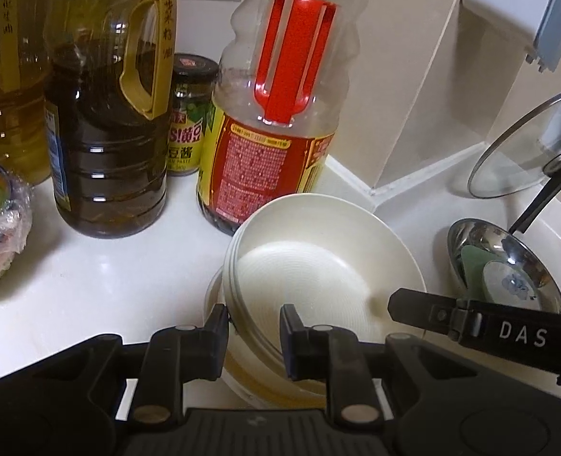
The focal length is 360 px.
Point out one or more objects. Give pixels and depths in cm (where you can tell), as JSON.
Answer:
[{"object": "glass lid", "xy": [547, 138]}, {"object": "white plate", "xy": [265, 382], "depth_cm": 15.9}]

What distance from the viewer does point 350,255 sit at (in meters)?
0.224

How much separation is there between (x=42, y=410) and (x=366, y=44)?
352 mm

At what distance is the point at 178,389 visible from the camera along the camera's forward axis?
2.72 inches

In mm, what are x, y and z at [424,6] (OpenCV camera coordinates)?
(127, -188, 245)

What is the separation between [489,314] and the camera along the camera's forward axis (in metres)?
0.119

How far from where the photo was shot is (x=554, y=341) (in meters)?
0.093

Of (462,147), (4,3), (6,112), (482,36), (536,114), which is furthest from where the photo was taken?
(462,147)

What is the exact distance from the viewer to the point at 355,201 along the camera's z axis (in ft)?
1.193

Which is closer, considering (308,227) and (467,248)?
(308,227)

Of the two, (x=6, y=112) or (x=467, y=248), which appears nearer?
(x=6, y=112)

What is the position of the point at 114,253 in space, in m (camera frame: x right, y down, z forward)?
(-0.144, 0.022, 0.286)

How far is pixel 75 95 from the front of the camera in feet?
0.672

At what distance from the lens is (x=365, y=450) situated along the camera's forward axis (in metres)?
0.051

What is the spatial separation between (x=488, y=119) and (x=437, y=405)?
0.656 metres

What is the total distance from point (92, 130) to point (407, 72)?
26.5 cm

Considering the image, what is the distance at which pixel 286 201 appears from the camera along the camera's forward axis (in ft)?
0.661

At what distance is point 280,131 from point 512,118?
59.5 centimetres
